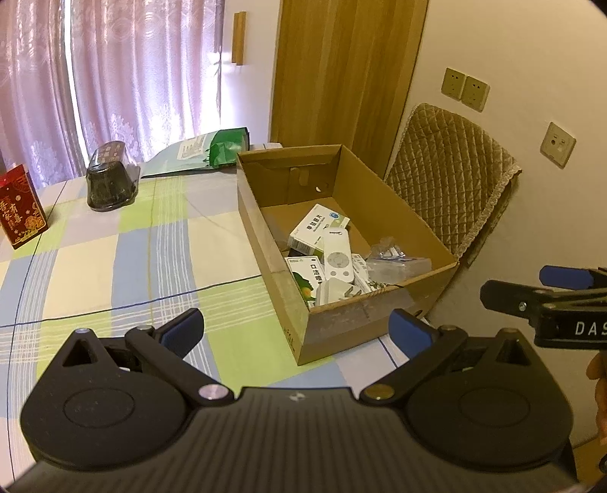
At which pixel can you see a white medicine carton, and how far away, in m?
[315,228], 0.476 m

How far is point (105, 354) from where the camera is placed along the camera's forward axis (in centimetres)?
6.8

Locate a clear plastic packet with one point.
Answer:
(395, 260)

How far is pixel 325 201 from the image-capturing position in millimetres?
596

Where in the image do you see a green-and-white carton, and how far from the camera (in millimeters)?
(305, 277), 385 millimeters

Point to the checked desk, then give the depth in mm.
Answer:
(114, 266), 414 mm

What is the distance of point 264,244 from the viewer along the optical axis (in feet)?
1.200

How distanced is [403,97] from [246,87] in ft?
1.838

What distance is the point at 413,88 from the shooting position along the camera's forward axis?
0.822 metres

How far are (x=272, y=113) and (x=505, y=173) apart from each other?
0.639 metres

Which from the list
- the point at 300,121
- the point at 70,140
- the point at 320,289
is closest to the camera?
the point at 320,289

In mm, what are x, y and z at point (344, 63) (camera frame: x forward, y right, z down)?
(695, 136, -518)

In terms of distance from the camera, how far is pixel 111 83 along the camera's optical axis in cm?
103.8

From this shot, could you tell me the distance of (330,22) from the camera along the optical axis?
1.935ft

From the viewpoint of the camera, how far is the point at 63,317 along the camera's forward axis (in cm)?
32.3

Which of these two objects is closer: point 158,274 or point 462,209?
point 158,274

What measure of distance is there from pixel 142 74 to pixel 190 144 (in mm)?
909

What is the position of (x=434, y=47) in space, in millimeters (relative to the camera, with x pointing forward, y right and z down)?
(678, 442, -630)

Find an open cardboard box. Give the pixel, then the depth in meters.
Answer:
(364, 326), 0.320 meters

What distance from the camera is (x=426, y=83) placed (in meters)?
0.761

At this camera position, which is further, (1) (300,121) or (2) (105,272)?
(1) (300,121)

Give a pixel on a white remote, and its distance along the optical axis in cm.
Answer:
(338, 260), 40.4 cm

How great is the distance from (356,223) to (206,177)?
0.357 m
